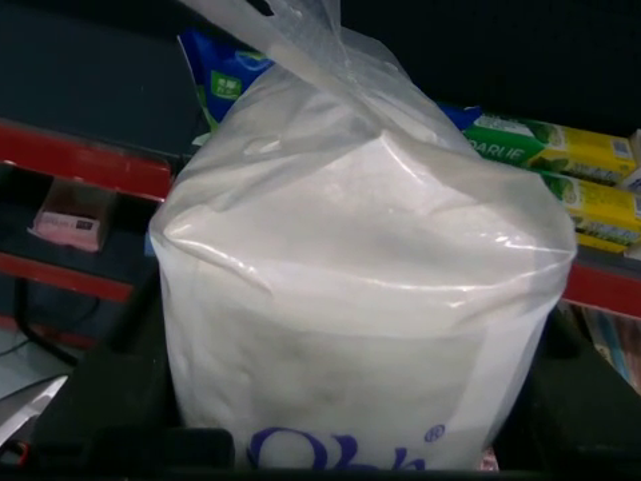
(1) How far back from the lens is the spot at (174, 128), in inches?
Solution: About 15.9 in.
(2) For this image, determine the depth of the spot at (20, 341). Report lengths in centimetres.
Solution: Approximately 117.4 cm.
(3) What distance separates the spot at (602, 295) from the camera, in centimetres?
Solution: 41.5 cm from the camera.
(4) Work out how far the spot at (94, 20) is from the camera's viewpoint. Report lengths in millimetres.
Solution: I'd say 442 mm.
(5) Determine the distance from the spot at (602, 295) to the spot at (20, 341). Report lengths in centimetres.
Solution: Just about 135.3 cm.
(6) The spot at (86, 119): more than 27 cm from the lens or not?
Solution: yes
